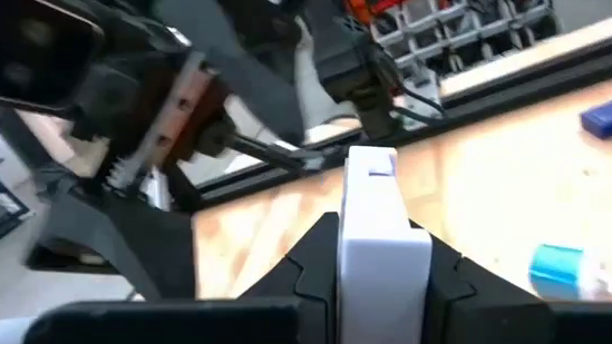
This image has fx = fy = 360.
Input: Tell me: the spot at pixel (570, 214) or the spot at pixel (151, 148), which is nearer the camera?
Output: The spot at pixel (151, 148)
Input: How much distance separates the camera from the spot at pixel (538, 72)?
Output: 39.7 cm
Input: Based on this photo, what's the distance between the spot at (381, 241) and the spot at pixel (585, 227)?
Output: 25.2 cm
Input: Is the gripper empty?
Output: No, it's holding something.
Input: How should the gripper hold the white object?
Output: Grip it gently but firmly by its sides so it doesn't slip or get crushed.
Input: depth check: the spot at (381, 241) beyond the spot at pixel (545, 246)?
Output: No
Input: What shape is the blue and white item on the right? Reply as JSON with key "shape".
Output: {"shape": "cylinder"}
